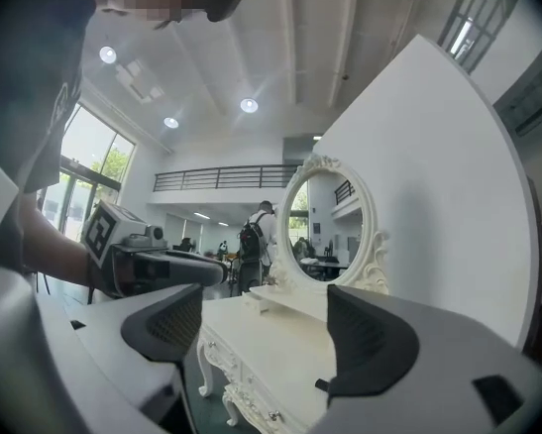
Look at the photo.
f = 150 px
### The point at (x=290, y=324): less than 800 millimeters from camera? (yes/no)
yes

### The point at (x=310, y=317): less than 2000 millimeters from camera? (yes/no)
yes

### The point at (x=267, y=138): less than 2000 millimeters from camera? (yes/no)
no

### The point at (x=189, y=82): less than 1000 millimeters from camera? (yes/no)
no

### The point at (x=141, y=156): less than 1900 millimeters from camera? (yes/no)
no

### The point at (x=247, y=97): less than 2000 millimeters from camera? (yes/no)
no

